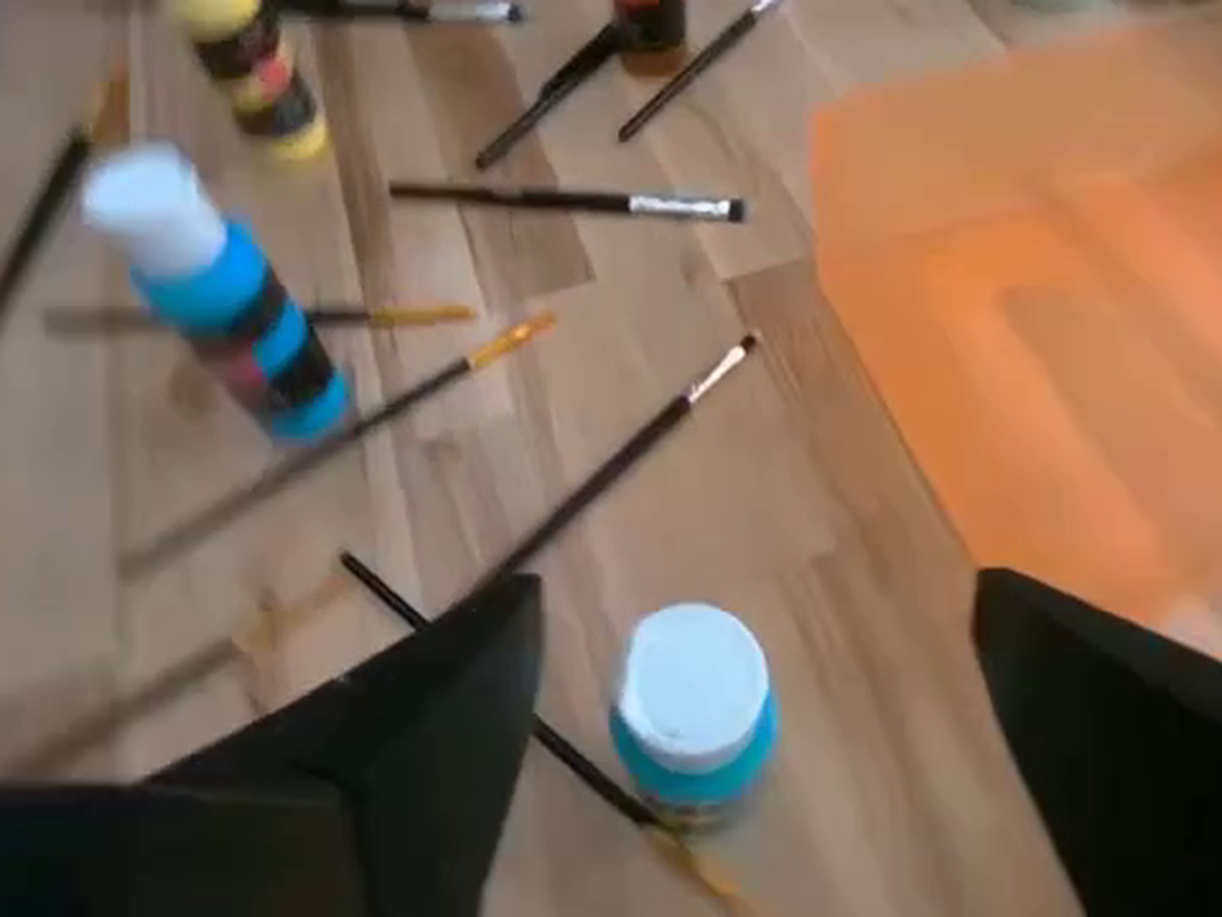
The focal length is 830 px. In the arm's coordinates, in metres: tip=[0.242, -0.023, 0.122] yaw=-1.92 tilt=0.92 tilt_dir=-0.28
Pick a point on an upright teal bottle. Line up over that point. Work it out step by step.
Upright teal bottle: pixel (696, 706)
Where the gripper would land: (779, 682)
Error right in the picture ≈ -0.014 m
Error up in the picture ≈ -0.004 m
Picture right, in the arm's axes = (cos(yaw), sin(yaw)) = (cos(-1.92), sin(-1.92)) = (-0.342, -0.940)
Picture up, in the arm's axes = (-sin(yaw), cos(yaw)) = (0.940, -0.342)
Move = error right · picture right + error up · picture up = -0.014 · (-0.342, -0.940) + (-0.004) · (0.940, -0.342) = (0.001, 0.015) m
Goal = tip + move = (0.242, -0.023) + (0.001, 0.015) = (0.243, -0.008) m
Length of the move = √(0.001² + 0.015²) = 0.015 m
Lined up already (within 0.02 m)? 0.015 < 0.02, so yes
